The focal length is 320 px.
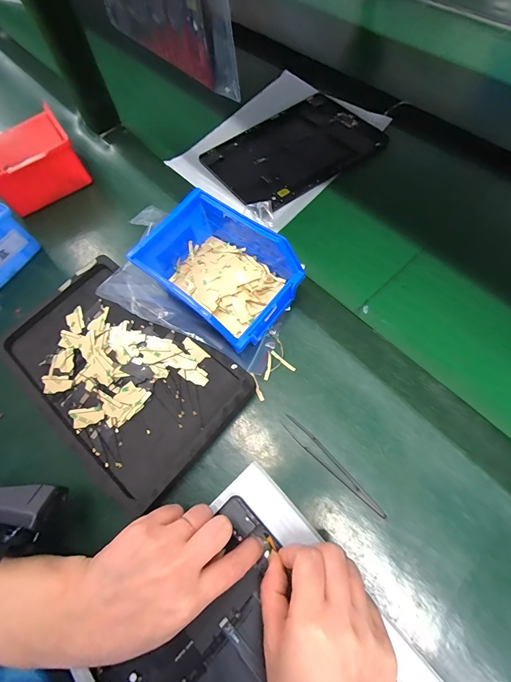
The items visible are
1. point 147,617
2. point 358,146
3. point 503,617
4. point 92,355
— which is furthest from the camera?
point 358,146

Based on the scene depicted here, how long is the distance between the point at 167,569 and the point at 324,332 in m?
0.238

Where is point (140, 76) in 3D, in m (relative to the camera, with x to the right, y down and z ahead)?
(-0.186, -0.427, 0.507)

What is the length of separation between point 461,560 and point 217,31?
0.437m

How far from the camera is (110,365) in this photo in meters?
0.322

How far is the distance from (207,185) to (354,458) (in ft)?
1.342

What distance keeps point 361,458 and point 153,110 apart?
63.7 centimetres

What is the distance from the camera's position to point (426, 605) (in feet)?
0.790

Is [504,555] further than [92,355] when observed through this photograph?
No

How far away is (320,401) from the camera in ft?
0.995

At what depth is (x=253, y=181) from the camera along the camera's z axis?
17.41 inches

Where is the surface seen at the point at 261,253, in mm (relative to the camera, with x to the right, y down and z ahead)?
(6, -96, 345)

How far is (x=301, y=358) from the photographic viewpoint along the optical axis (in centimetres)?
32.2

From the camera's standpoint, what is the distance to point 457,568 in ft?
0.819

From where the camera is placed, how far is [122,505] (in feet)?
0.879

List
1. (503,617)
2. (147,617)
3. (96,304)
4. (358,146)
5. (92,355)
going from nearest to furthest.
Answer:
(147,617), (503,617), (92,355), (96,304), (358,146)

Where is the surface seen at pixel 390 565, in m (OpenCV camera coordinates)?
(0.107, 0.178, 0.252)

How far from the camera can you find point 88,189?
482 mm

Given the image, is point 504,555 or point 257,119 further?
point 257,119

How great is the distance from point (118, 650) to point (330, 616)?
5.14 inches

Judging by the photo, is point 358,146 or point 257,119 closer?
point 358,146

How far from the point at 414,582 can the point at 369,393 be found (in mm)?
149

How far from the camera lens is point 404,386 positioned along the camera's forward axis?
30.1 cm
